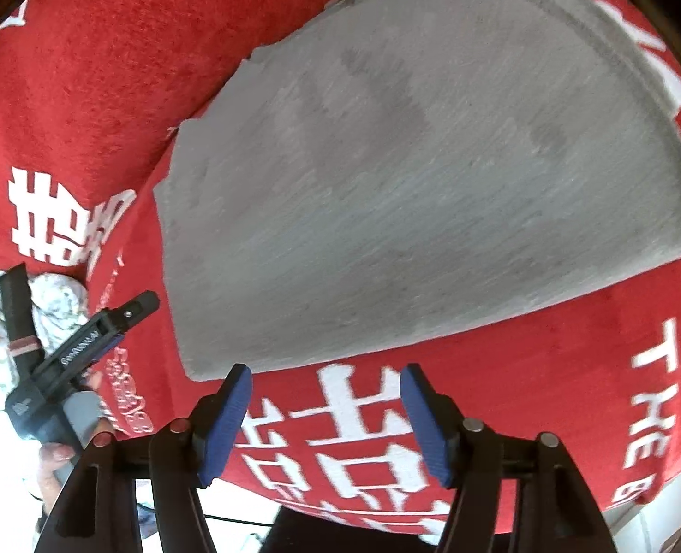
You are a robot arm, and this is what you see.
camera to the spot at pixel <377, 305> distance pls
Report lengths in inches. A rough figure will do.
It's about 5 inches away.
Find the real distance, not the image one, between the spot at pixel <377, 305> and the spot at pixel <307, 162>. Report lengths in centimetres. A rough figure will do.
Somewhere around 9 centimetres.
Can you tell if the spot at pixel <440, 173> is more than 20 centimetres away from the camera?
no
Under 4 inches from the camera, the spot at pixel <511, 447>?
yes
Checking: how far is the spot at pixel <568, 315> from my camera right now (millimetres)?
Looks like 106 millimetres.
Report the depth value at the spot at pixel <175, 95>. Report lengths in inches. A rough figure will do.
9 inches, roughly.
